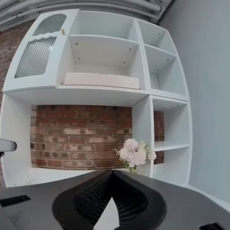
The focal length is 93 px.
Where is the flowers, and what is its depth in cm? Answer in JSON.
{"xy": [136, 152], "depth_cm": 34.9}
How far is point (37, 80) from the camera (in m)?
0.299
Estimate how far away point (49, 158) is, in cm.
57.7
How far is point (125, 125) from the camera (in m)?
0.697
